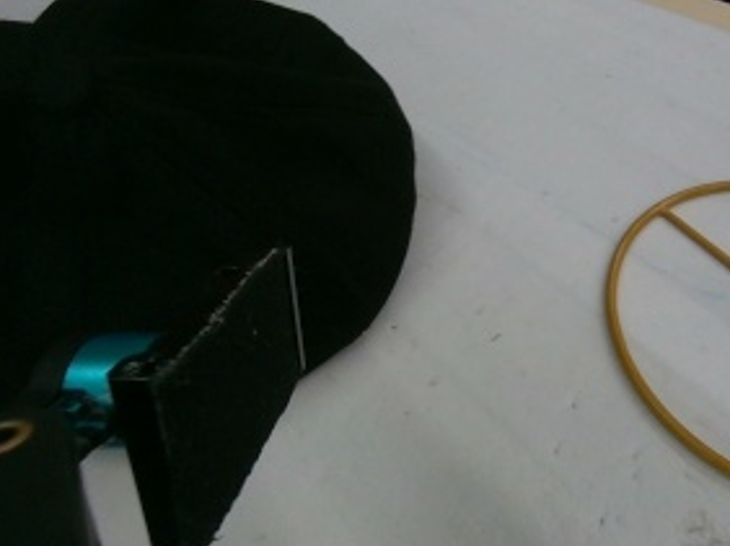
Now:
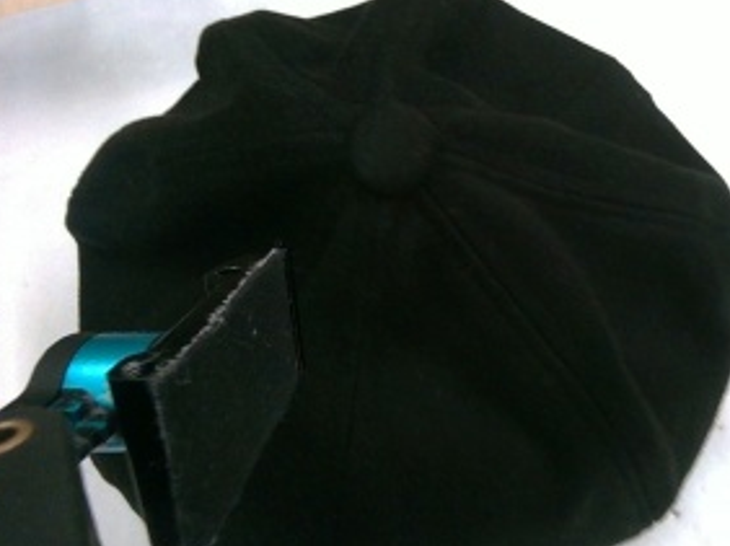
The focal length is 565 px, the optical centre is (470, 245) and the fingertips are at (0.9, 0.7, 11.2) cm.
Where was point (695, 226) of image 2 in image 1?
[348, 115]
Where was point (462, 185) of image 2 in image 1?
[127, 104]
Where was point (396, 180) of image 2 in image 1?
[67, 104]
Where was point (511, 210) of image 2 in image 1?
[172, 117]
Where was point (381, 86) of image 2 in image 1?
[54, 47]
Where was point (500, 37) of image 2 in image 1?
[211, 11]
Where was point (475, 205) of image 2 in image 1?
[139, 116]
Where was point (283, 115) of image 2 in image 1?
out of view
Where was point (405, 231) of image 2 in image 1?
[90, 141]
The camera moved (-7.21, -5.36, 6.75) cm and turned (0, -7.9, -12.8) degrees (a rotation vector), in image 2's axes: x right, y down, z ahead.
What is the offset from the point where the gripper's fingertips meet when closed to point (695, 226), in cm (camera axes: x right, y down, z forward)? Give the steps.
In image 1: (348, 115)
Lens distortion: small
Without the rotation = (348, 115) rotated by (0, 7.9, 12.8) degrees = (458, 102)
Disparity in x = 458 - 695 = -237 px
Pixels from centre = 458 - 470 = -12 px
Depth = (focal length * move right - pixels from centre * move ahead) / disparity = (565 * (-7.21) - (-12) * 6.75) / (-237) = (-4073.65 - (-81)) / (-237) = -3992.65 / (-237) = 16.8 cm
Right of the camera = (x - centre x) * depth / focal length = (695 - 470) * 16.8 / 565 = 6.7 cm
Down from the camera = (y - centre y) * depth / focal length = (226 - 245) * 16.8 / 565 = -0.6 cm
From the fingertips = (right, down, depth) - fingertips = (6.7, -0.6, 16.8) - (0.9, 0.7, 11.2) = (5.8, -1.3, 5.6) cm
Between the fingers? no
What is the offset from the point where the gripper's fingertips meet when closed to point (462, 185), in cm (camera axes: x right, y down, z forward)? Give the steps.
In image 1: (127, 104)
Lens distortion: small
Without the rotation = (127, 104) rotated by (0, 7.9, 12.8) degrees = (261, 54)
Disparity in x = 261 - 462 = -201 px
Pixels from centre = 261 - 470 = -209 px
Depth = (focal length * move right - pixels from centre * move ahead) / disparity = (565 * (-7.21) - (-209) * 6.75) / (-201) = (-4073.65 - (-1410.75)) / (-201) = -2662.9 / (-201) = 13.2 cm
Right of the camera = (x - centre x) * depth / focal length = (462 - 470) * 13.2 / 565 = -0.2 cm
Down from the camera = (y - centre y) * depth / focal length = (185 - 245) * 13.2 / 565 = -1.4 cm
From the fingertips = (right, down, depth) - fingertips = (-0.2, -1.4, 13.2) - (0.9, 0.7, 11.2) = (-1.1, -2.1, 2.0) cm
Between the fingers? no
